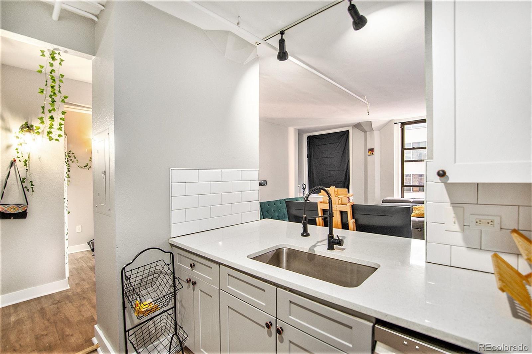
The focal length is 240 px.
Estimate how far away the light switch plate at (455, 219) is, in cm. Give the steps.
Edges: (454, 206), (454, 231)
Real size ≈ 12.3 cm
Size in pixels = 231 - 206 = 25 px
Distance from the camera = focal length * real size / size in pixels = 240 * 12.3 / 25 = 118.1 cm
